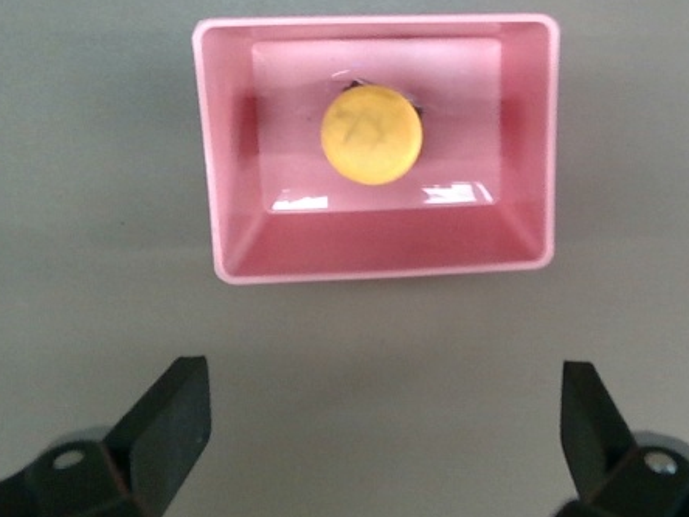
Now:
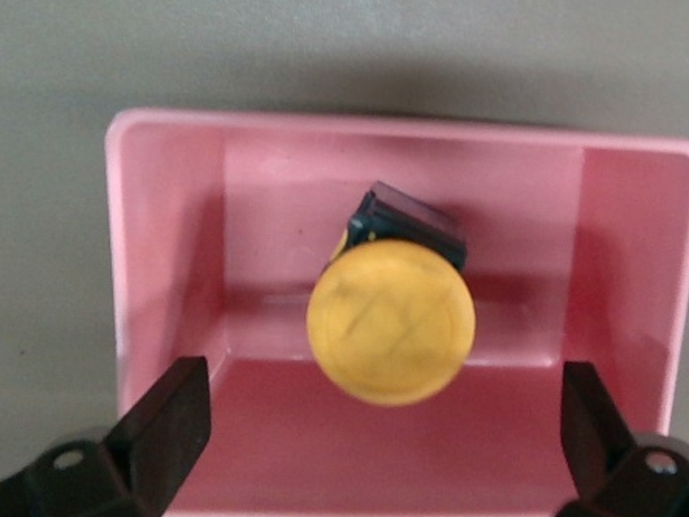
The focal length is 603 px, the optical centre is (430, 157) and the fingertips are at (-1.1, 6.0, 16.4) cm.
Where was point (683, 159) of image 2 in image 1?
[538, 25]
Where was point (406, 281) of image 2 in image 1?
[377, 105]
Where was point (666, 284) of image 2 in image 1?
[540, 118]
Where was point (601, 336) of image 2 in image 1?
[516, 175]
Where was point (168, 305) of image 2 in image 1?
[230, 160]
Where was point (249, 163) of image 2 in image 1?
[270, 72]
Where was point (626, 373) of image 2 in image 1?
[528, 196]
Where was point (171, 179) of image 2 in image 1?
[226, 73]
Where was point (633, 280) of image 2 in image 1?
[526, 124]
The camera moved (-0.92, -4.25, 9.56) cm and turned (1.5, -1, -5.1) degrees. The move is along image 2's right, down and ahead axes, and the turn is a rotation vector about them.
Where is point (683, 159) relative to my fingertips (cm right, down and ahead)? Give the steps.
Match in image 1: (538, 25)
Lens distortion: small
With the camera's turn undone = (538, 25) rotated by (-1.5, 1, 5.1) degrees = (559, 52)
Shift in x = 559 − 683 = -124 px
Pixels from centre = 559 − 430 = 129 px
Depth = (focal length × move right − pixels from centre × move ahead) ÷ shift = (603 × (-0.92) − 129 × 9.56) ÷ (-124) = (-554.76 − 1233.24) ÷ (-124) = -1788 ÷ (-124) = 14.4 cm
Right of the camera = (x − centre x) × depth ÷ focal length = (683 − 430) × 14.4 ÷ 603 = 6.0 cm
Down from the camera = (y − centre y) × depth ÷ focal length = (159 − 157) × 14.4 ÷ 603 = 0.0 cm
From the fingertips = (right, down, depth) − fingertips = (6.0, 0.0, 14.4) − (-1.1, 6.0, 16.4) = (7.1, -6.0, -2.0) cm
Between the fingers? no
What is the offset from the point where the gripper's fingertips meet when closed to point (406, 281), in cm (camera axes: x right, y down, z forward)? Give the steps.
Match in image 1: (377, 105)
Lens distortion: small
With the camera's turn undone = (377, 105) rotated by (-1.5, 1, 5.1) degrees = (392, 117)
Shift in y = 117 − 281 = -164 px
Pixels from centre = 117 − 157 = -40 px
Depth = (focal length × move down − pixels from centre × move ahead) ÷ shift = (603 × (-4.25) − (-40) × 9.56) ÷ (-164) = (-2562.75 − (-382.4)) ÷ (-164) = -2180.35 ÷ (-164) = 13.3 cm
Right of the camera = (x − centre x) × depth ÷ focal length = (406 − 430) × 13.3 ÷ 603 = -0.5 cm
Down from the camera = (y − centre y) × depth ÷ focal length = (281 − 157) × 13.3 ÷ 603 = 2.7 cm
From the fingertips = (right, down, depth) − fingertips = (-0.5, 2.7, 13.3) − (-1.1, 6.0, 16.4) = (0.6, -3.3, -3.1) cm
Between the fingers? no
